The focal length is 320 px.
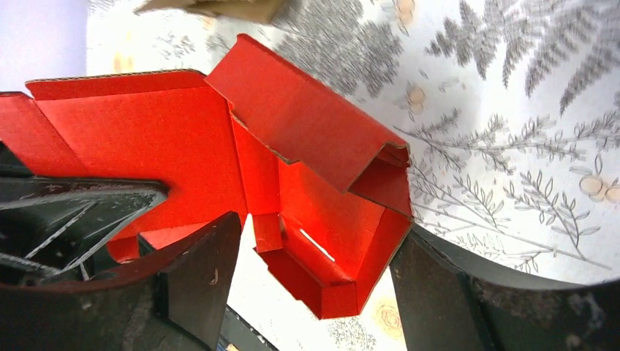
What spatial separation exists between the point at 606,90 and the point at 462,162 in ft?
0.24

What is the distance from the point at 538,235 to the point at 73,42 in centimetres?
73.2

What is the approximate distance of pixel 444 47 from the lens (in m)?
0.19

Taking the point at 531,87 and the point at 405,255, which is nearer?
the point at 405,255

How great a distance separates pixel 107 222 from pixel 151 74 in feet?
0.32

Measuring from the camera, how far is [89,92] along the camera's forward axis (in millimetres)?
137

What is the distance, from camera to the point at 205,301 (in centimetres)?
10.3

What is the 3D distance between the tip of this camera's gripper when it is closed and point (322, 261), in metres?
0.05

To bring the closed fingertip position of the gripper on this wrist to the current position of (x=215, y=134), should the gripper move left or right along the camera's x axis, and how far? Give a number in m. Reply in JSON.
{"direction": "left", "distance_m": 0.051}

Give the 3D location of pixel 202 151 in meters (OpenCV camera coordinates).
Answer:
(-0.061, -0.015, 0.175)

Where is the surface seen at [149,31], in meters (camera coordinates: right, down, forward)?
(-0.211, -0.191, 0.404)

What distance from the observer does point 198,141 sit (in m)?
0.17

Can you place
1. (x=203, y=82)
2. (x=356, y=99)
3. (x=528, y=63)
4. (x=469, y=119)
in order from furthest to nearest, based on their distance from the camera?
(x=356, y=99) > (x=469, y=119) > (x=528, y=63) > (x=203, y=82)

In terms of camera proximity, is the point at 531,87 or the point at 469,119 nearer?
the point at 531,87

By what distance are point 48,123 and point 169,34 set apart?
283mm

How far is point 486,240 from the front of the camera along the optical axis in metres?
0.19

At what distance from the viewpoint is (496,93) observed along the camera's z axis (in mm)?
179

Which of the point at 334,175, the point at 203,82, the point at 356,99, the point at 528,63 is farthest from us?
the point at 356,99

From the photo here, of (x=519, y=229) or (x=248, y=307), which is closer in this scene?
(x=519, y=229)

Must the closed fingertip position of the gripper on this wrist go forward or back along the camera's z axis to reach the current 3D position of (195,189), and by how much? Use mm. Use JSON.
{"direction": "forward", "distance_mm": 43}

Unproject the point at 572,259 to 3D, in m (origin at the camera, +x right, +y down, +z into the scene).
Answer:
(0.139, 0.043, 0.167)

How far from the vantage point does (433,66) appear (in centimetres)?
19.9

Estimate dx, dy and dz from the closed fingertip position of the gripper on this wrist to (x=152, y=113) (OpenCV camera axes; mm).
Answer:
(-77, -50, 2)

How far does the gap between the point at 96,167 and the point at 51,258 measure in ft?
0.21

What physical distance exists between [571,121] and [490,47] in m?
0.06

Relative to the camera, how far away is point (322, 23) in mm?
244

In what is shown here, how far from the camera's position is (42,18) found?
541 millimetres
